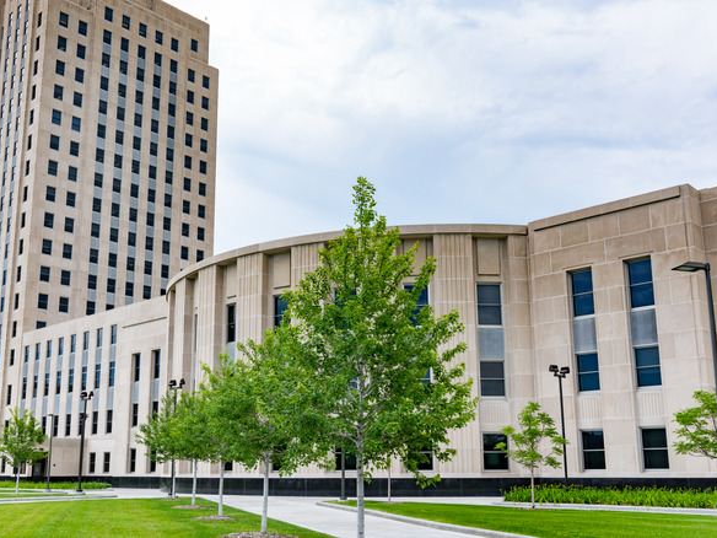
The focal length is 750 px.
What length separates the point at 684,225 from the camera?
39.1 meters

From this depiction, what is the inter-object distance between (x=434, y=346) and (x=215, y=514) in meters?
15.4

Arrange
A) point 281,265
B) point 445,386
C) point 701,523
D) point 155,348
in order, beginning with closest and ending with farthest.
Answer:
point 445,386, point 701,523, point 281,265, point 155,348

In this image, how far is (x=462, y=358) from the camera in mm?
44492

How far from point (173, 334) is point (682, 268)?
47.8 m

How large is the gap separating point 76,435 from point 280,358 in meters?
56.5

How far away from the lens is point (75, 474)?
2786 inches

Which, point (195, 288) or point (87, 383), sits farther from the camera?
point (87, 383)

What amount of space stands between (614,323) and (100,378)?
49.1 metres

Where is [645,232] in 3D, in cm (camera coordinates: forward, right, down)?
(4059, 1526, -193)

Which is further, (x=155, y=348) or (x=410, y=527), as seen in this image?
(x=155, y=348)

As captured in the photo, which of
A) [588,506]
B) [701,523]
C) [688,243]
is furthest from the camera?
[688,243]

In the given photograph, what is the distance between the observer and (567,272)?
43.7m

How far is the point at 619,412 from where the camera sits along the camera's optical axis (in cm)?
3995

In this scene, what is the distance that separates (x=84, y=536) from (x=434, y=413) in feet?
34.3

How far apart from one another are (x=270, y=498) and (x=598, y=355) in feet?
66.7

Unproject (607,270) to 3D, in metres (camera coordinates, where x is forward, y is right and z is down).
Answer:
(41.73, 13.62, 0.10)

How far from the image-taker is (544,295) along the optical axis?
4423 cm

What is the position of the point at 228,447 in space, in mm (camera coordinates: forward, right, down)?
(27334, -4731, 6523)

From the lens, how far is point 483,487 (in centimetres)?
4214

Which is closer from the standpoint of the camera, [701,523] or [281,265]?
[701,523]

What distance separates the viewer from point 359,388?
63.7 feet

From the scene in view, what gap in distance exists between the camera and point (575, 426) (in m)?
41.3
